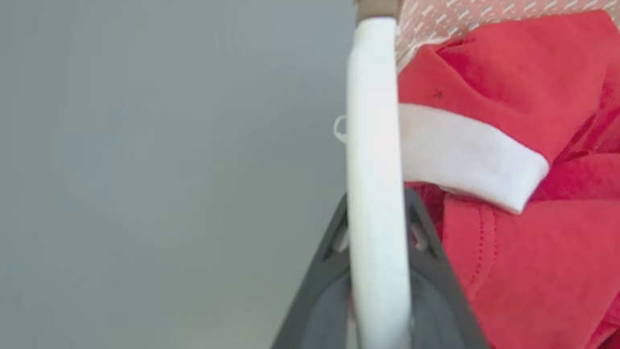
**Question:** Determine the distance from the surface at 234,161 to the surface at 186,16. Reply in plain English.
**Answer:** 85mm

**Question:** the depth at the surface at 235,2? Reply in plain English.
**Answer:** That's 233mm.

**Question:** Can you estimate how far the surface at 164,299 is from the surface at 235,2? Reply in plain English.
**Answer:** approx 173mm

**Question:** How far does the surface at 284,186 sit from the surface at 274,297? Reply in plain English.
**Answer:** I'd say 65mm.

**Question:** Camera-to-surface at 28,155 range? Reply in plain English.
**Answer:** It's 231mm away.

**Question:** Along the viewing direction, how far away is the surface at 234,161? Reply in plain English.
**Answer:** That's 233mm.

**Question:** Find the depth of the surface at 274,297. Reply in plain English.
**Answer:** It's roughly 233mm from the lens.

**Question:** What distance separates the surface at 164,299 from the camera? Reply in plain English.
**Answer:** It's about 232mm away.

